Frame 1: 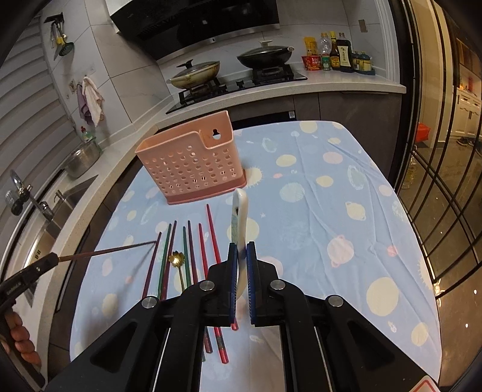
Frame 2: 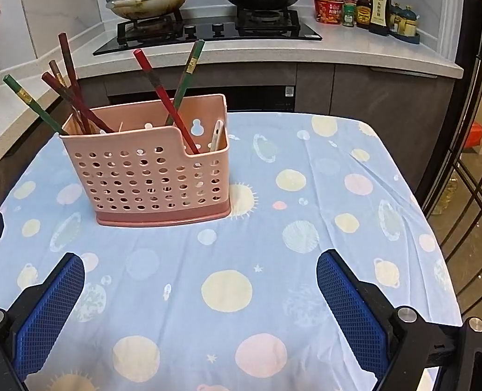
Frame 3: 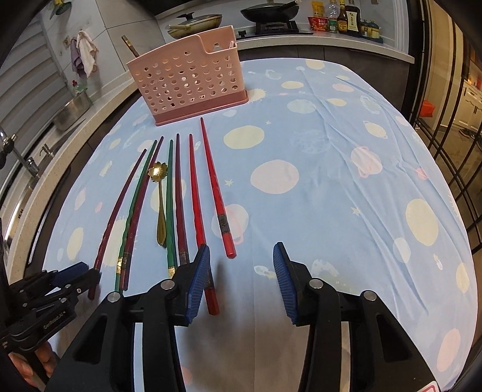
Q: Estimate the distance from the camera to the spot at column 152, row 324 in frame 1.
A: I'd say 1.9 inches.
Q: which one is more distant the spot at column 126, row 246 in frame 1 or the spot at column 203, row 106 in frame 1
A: The spot at column 203, row 106 in frame 1 lies farther out.
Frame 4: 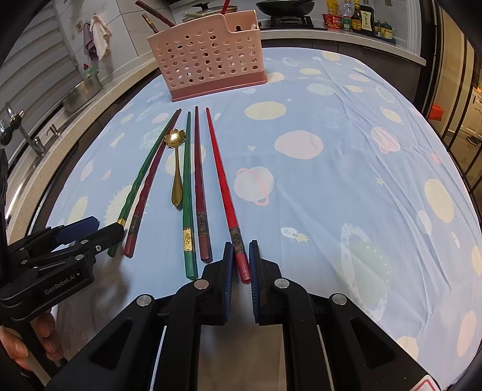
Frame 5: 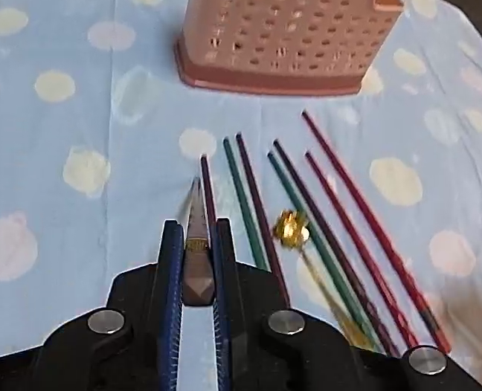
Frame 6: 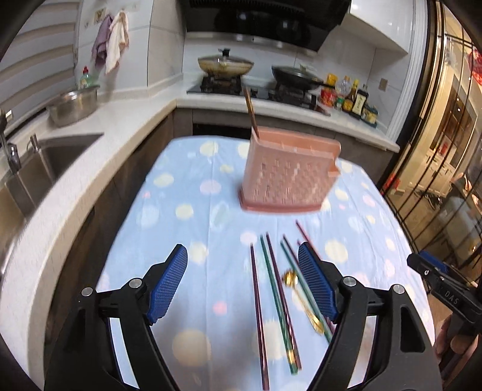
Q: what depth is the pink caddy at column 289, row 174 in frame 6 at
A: 11.9 inches.
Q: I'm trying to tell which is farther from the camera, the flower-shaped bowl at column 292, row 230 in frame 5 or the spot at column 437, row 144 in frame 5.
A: The spot at column 437, row 144 in frame 5 sits farther back.
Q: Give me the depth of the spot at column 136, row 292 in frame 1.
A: Roughly 10.3 inches.
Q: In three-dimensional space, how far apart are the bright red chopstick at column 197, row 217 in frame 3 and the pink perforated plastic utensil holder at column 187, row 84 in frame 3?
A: roughly 9.0 inches
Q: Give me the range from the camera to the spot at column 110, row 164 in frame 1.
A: The depth is 23.2 inches.
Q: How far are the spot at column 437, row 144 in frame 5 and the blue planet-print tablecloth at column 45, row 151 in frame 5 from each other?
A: 14.2 inches
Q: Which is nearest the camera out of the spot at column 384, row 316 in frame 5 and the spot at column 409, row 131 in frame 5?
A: the spot at column 384, row 316 in frame 5
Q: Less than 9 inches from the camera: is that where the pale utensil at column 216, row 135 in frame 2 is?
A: No.
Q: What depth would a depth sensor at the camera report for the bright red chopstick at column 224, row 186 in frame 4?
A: Maybe 6.2 inches.
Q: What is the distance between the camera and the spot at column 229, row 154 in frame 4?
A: I'd estimate 7.2 inches.
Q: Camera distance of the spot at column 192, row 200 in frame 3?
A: It's 7.5 inches away.
